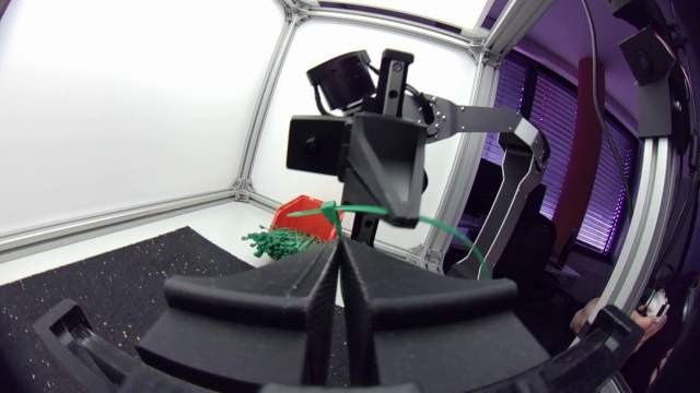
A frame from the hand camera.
By my estimate, pixel (283, 52) is 82.7 cm from the camera.
The real-world distance between pixel (334, 28) and pixel (482, 67) is approximately 54.1 cm.
From the viewpoint of this photo, pixel (476, 209) is 157.7 cm away.
Pixel (195, 36) appears at a camera distance of 48.3 cm.
Taking depth into account, pixel (256, 171) and pixel (283, 52) are 46.5 cm apart.
Pixel (362, 132) and pixel (195, 36) sit about 61.1 cm from each other.
